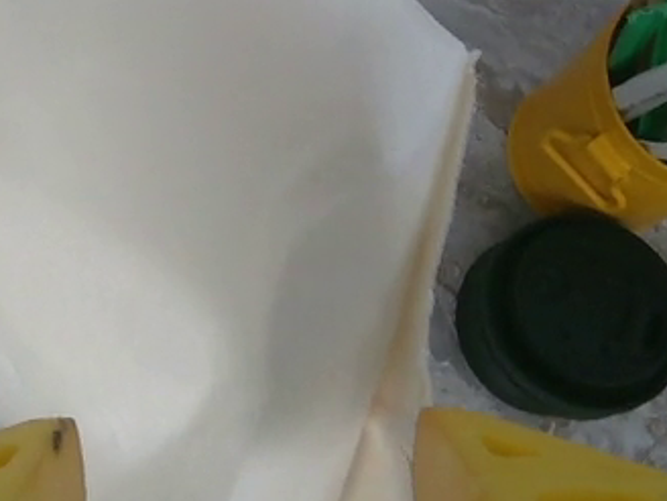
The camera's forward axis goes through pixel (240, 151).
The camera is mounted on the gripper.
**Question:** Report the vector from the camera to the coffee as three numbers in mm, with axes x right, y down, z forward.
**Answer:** 142, 70, 337

